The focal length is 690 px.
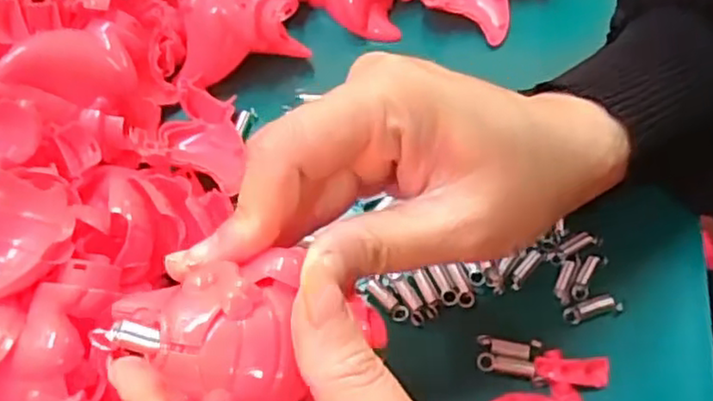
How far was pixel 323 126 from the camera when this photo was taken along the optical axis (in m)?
0.19

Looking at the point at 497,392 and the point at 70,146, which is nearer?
the point at 497,392

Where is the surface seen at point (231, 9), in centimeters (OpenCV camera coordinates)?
(-6.5, -10.0, 35.9)

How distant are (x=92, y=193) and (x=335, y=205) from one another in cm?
15.7

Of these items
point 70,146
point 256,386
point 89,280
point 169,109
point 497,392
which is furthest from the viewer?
point 169,109

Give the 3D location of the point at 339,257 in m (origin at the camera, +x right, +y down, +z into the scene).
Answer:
(-0.005, 0.016, 0.194)

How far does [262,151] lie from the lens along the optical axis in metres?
0.19

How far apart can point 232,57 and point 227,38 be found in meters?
0.01

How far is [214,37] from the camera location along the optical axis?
0.36 m

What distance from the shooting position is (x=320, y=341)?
0.17m

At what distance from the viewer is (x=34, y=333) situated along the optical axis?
0.24 m

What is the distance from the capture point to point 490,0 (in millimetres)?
403

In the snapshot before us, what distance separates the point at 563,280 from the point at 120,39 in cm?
24.4

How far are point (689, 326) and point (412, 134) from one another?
0.559 feet

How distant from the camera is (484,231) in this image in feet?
0.69

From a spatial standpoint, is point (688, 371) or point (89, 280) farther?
point (688, 371)

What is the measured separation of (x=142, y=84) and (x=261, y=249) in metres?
0.20

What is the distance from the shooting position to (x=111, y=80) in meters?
0.34

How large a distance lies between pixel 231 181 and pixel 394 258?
0.477 ft

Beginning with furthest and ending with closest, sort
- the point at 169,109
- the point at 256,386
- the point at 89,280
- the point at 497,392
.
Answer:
the point at 169,109 > the point at 497,392 > the point at 89,280 > the point at 256,386

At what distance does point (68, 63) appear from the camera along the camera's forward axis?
0.33m

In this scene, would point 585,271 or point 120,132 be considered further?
point 120,132

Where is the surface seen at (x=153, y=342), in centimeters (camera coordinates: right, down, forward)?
(-5.2, 3.6, 17.5)
